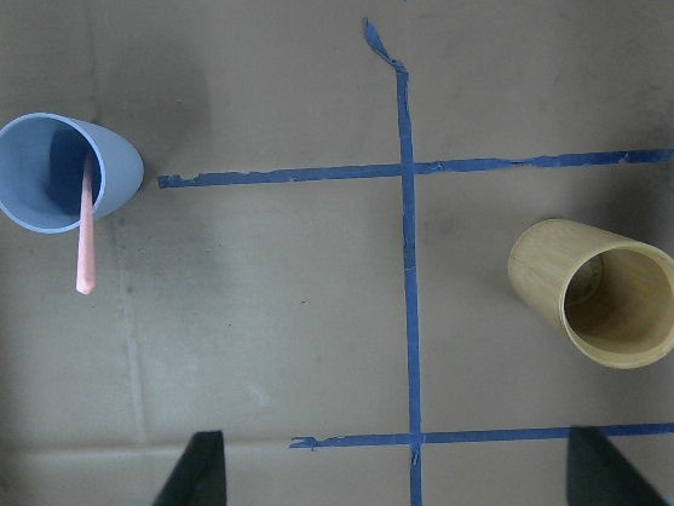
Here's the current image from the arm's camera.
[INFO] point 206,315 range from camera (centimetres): 49
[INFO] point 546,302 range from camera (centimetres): 38
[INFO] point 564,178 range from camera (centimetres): 46
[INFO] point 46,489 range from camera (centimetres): 53
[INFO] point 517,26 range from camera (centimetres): 44
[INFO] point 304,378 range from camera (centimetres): 50
